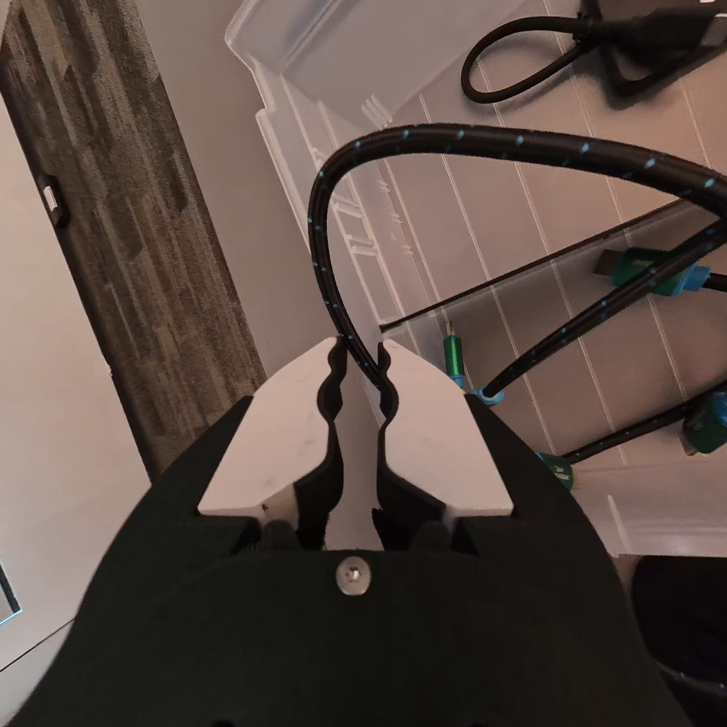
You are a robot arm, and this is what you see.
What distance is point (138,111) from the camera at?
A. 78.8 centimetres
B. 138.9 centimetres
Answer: B. 138.9 centimetres
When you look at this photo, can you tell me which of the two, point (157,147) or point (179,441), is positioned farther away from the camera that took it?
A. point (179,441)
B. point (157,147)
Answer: A. point (179,441)
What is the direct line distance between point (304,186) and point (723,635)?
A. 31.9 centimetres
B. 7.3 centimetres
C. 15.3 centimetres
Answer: A. 31.9 centimetres
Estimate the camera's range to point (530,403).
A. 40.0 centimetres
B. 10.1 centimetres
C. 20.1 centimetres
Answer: C. 20.1 centimetres
